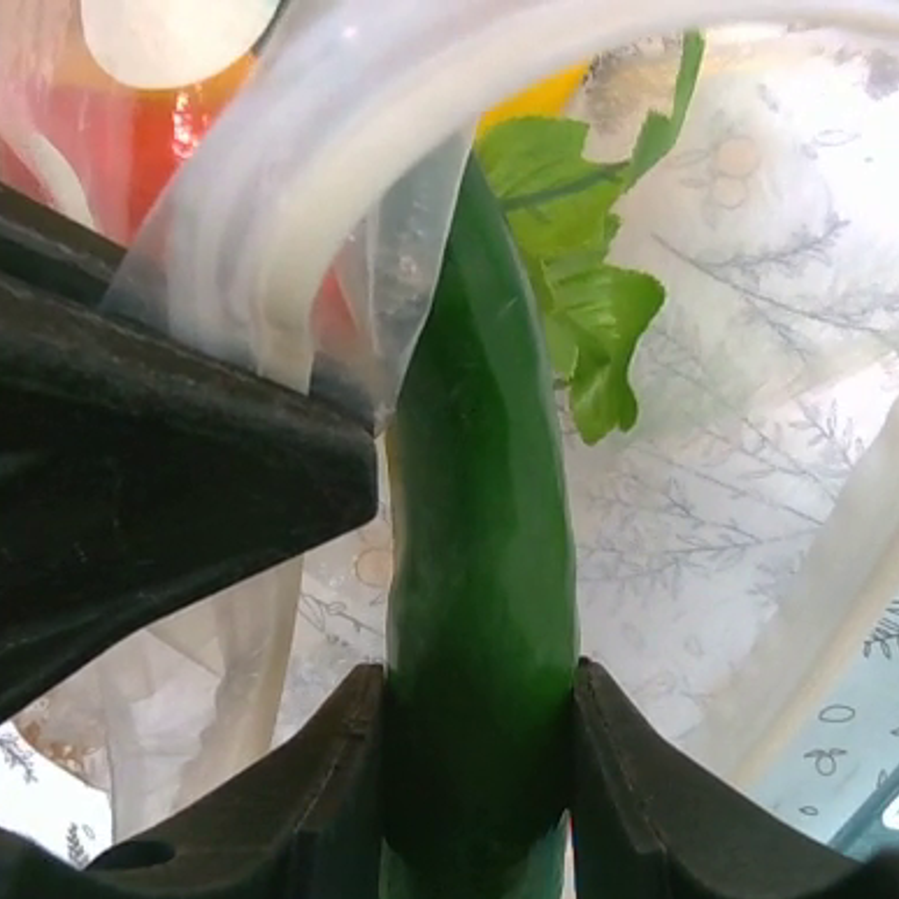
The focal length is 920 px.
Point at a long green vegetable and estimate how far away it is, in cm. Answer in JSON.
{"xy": [482, 616], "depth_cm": 12.2}
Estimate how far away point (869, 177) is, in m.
0.205
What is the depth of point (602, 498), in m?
0.233
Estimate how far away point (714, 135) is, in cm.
21.0
